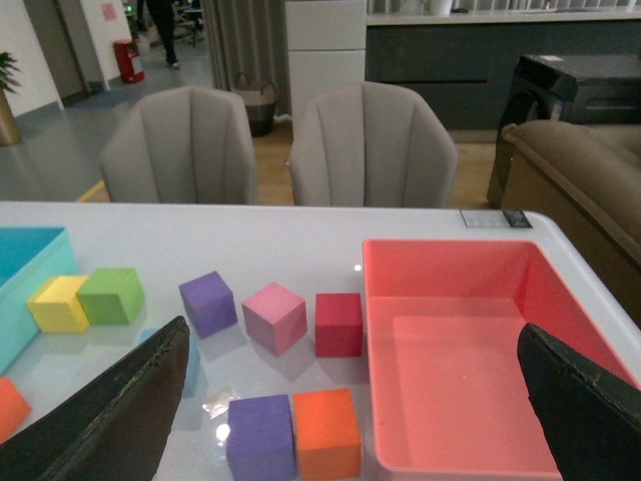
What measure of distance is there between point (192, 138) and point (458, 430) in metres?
1.02

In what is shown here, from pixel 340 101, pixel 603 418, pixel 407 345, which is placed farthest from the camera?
pixel 340 101

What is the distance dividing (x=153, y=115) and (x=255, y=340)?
860mm

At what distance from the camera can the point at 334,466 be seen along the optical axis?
0.38 metres

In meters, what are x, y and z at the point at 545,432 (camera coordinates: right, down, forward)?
(0.051, 0.042, 0.089)

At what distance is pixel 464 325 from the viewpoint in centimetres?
57.8

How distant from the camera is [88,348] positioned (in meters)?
0.56

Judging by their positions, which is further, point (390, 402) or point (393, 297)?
point (393, 297)

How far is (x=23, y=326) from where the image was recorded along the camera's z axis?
1.817ft

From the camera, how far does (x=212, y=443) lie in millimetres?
442

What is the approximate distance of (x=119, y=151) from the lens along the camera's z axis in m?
1.12

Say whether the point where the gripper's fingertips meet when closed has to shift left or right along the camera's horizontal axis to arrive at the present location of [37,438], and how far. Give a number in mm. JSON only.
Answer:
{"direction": "left", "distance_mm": 52}

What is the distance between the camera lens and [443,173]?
3.335 ft

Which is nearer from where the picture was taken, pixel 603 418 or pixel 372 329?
pixel 603 418

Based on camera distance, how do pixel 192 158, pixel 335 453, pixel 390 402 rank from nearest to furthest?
pixel 335 453 < pixel 390 402 < pixel 192 158

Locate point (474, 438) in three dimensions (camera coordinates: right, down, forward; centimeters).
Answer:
(16.7, 21.1, 43.2)

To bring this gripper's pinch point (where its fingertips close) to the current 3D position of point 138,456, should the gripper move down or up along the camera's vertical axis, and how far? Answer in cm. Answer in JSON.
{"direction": "down", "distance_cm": 1.9}

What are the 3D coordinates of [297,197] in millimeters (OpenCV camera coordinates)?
(-58, -120, 1014)

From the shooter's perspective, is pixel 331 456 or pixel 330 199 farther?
pixel 330 199

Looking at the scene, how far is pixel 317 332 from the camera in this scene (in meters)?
0.51

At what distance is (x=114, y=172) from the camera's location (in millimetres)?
1129

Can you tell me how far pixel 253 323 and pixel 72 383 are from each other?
9.55 inches

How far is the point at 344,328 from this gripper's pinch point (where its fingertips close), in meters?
0.41

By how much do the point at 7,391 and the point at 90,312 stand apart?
0.493 ft

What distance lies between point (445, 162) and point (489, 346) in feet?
1.91

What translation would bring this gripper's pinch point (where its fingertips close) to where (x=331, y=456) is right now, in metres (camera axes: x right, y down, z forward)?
(0.002, 0.176, 0.273)

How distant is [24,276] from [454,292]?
0.63 metres
